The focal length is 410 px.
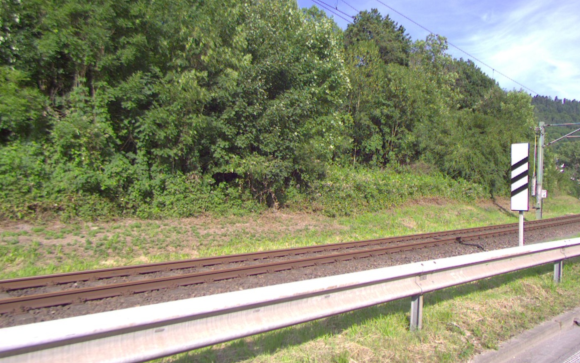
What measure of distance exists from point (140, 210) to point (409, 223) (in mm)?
14678

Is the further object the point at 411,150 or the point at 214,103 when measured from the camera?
the point at 411,150

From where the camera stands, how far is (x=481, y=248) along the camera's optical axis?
11480mm

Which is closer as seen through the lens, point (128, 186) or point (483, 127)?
point (128, 186)

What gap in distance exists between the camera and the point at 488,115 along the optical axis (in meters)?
47.0

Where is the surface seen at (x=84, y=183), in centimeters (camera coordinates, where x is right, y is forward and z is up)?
(-683, 1396, -8)

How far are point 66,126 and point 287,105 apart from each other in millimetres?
9822

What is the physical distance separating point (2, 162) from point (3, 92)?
2.73 meters

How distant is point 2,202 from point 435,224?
20.6m

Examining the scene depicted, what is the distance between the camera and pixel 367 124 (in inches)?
1877

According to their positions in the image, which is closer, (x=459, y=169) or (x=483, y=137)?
(x=459, y=169)

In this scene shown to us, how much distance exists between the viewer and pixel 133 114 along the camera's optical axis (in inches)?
662

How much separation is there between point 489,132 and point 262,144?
114 feet

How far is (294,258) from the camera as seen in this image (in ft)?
31.7

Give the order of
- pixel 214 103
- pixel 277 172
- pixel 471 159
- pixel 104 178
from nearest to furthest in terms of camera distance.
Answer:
pixel 104 178
pixel 277 172
pixel 214 103
pixel 471 159

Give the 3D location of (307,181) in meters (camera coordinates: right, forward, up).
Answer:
(1.00, 22.58, -0.02)

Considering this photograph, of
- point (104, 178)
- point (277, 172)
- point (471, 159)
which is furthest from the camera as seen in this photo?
point (471, 159)

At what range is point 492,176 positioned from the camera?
41.1 m

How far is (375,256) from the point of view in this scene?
31.2 feet

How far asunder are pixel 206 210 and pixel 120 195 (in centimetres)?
365

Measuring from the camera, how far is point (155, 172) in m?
17.1

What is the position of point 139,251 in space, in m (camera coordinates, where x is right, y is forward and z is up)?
(-4.45, 12.29, -2.00)

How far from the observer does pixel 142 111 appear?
16.7 metres
